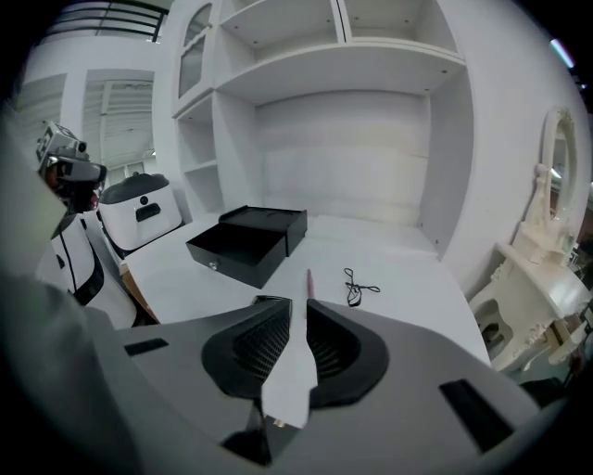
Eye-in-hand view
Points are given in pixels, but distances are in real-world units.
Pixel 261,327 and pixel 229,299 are 20 cm apart.
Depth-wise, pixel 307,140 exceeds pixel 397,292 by 27 cm.
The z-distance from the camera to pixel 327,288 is 25 cm.
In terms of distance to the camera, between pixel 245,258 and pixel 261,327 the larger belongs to pixel 245,258.
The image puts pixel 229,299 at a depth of 23 cm.
